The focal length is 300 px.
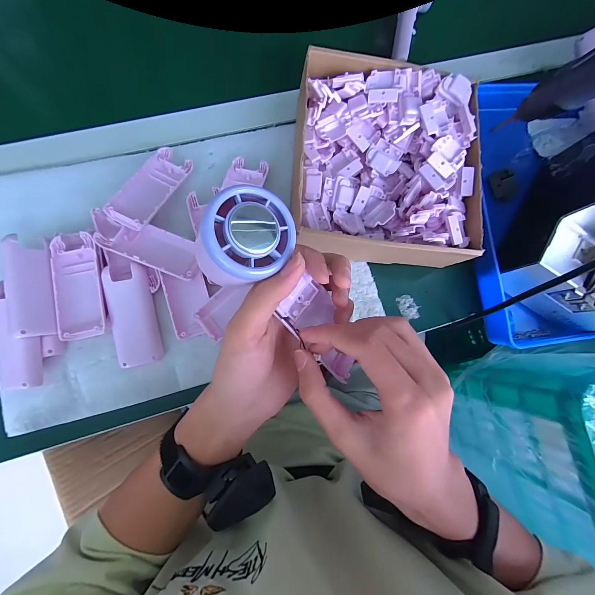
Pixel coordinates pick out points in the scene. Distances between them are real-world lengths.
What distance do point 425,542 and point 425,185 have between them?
0.331 metres

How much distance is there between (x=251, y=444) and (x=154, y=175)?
36.8 cm

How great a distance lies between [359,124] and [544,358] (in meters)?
0.400

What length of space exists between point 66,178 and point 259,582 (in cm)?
41.8

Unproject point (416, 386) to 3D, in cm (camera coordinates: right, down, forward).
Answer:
(6.7, 5.1, 17.2)

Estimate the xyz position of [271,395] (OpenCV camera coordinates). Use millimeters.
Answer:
(-19, 73, 225)

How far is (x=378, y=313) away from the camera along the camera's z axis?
0.352 meters

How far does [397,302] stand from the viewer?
14.40 inches

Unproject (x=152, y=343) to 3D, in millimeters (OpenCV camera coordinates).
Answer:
(-150, 47, 314)

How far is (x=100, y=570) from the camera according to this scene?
0.232 metres

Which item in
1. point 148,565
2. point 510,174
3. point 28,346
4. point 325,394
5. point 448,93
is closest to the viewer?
point 325,394

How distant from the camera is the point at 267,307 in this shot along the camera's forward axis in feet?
0.601

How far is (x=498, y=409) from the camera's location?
42.4 centimetres

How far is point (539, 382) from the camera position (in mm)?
370

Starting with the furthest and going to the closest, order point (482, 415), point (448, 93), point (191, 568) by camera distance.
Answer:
point (482, 415)
point (448, 93)
point (191, 568)

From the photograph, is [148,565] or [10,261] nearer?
[148,565]

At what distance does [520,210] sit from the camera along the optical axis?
1.245 ft

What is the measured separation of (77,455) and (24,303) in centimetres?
24.1

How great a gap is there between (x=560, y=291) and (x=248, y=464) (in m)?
0.350

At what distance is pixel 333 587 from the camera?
7.30 inches

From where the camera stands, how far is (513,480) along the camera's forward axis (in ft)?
1.402

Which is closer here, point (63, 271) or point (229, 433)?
point (229, 433)

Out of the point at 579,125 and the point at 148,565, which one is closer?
the point at 148,565
